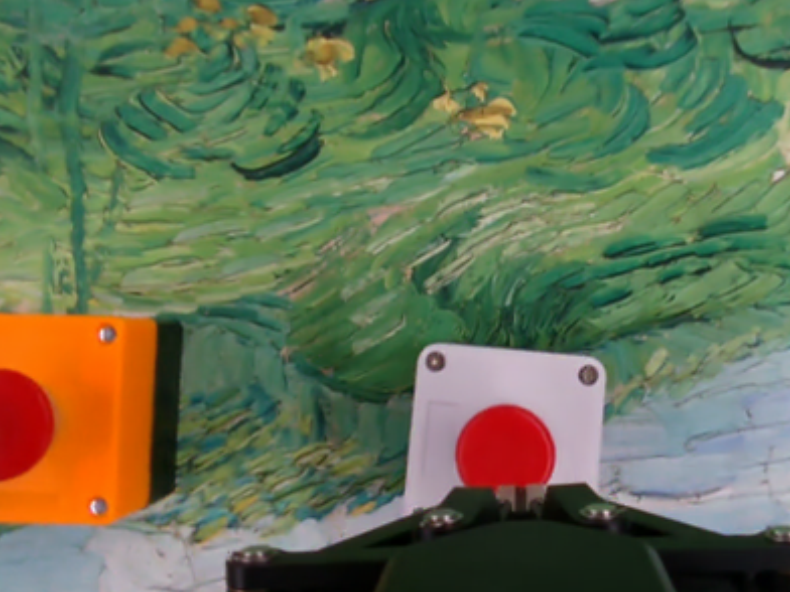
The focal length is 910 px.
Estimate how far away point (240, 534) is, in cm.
40.4
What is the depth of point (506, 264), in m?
0.415
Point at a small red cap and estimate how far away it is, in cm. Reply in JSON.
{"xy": [504, 441], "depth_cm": 31.4}
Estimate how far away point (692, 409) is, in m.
0.412
